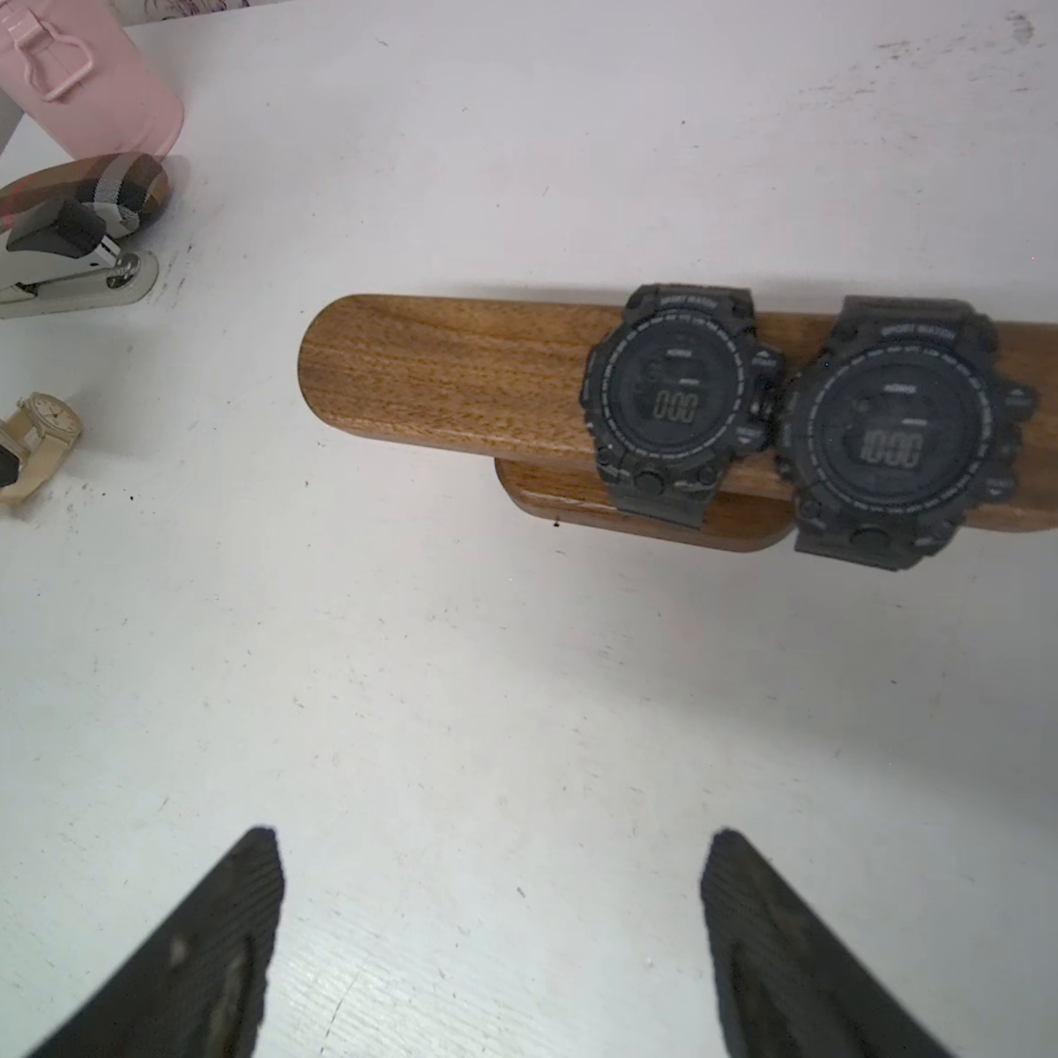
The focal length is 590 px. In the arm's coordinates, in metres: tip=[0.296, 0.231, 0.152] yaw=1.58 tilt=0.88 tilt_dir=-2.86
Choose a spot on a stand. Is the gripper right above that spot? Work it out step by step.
Stand: at (456, 376)
Where the gripper would land: (601, 813)
Error right in the picture ~ -0.030 m
Error up in the picture ~ 0.130 m
Picture right, in the arm's axes = (cos(yaw), sin(yaw)) = (cos(1.58), sin(1.58)) = (-0.009, 1.000)
Picture up, in the arm's axes = (-sin(yaw), cos(yaw)) = (-1.000, -0.009)
Move = error right * picture right + error up * picture up = -0.030 * (-0.009, 1.000) + 0.130 * (-1.000, -0.009) = (-0.130, -0.031) m
Target = tip + move = (0.296, 0.231) + (-0.130, -0.031) = (0.166, 0.200) m
Distance to move = sqrt((-0.130)**2 + (-0.031)**2) = 0.134 m
Lined up (within 0.02 m)? 0.134 >= 0.02, so no
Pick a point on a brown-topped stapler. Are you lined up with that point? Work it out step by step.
Brown-topped stapler: at (68, 240)
Where the gripper would land: (601, 813)
Error right in the picture ~ -0.304 m
Error up in the picture ~ 0.301 m
Picture right, in the arm's axes = (cos(yaw), sin(yaw)) = (cos(1.58), sin(1.58)) = (-0.009, 1.000)
Picture up, in the arm's axes = (-sin(yaw), cos(yaw)) = (-1.000, -0.009)
Move = error right * picture right + error up * picture up = -0.304 * (-0.009, 1.000) + 0.301 * (-1.000, -0.009) = (-0.298, -0.307) m
Target = tip + move = (0.296, 0.231) + (-0.298, -0.307) = (-0.002, -0.076) m
Distance to move = sqrt((-0.298)**2 + (-0.307)**2) = 0.428 m
Lined up (within 0.02 m)? 0.428 >= 0.02, so no
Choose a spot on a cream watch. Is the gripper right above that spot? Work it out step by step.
Cream watch: at (46, 420)
Where the gripper would land: (601, 813)
Error right in the picture ~ -0.320 m
Error up in the picture ~ 0.198 m
Picture right, in the arm's axes = (cos(yaw), sin(yaw)) = (cos(1.58), sin(1.58)) = (-0.009, 1.000)
Picture up, in the arm's axes = (-sin(yaw), cos(yaw)) = (-1.000, -0.009)
Move = error right * picture right + error up * picture up = -0.320 * (-0.009, 1.000) + 0.198 * (-1.000, -0.009) = (-0.195, -0.322) m
Target = tip + move = (0.296, 0.231) + (-0.195, -0.322) = (0.101, -0.091) m
Distance to move = sqrt((-0.195)**2 + (-0.322)**2) = 0.376 m
Lined up (within 0.02 m)? 0.376 >= 0.02, so no
